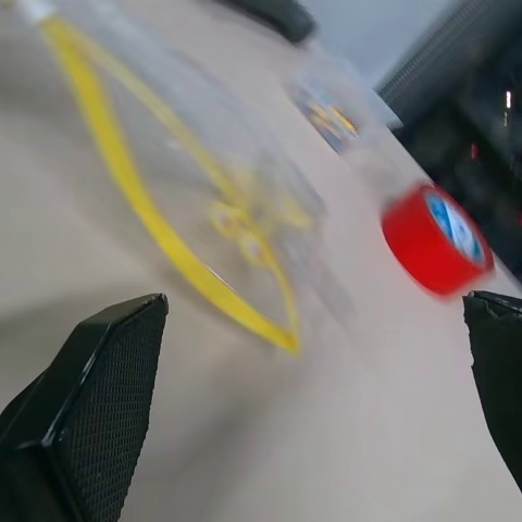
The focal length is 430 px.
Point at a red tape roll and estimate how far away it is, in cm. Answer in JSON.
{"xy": [436, 241], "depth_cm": 36.0}
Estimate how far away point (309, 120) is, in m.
0.434
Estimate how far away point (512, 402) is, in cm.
7.8
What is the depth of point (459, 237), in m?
0.399
